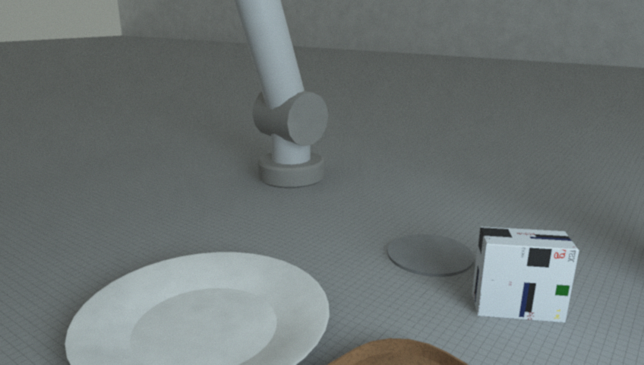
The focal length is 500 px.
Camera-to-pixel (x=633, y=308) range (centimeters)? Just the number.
50.6
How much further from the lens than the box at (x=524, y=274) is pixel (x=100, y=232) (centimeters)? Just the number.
20.2
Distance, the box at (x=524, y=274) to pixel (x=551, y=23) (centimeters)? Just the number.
252.6
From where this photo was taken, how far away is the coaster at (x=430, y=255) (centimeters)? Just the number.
60.4
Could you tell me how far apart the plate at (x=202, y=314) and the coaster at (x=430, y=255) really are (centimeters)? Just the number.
27.6
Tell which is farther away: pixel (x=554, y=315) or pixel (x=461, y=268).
pixel (x=461, y=268)
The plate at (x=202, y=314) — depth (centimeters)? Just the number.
48.8
